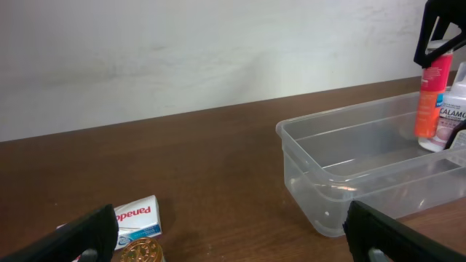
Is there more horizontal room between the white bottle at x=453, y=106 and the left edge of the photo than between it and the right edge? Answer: yes
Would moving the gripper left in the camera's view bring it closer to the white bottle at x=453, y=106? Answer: no
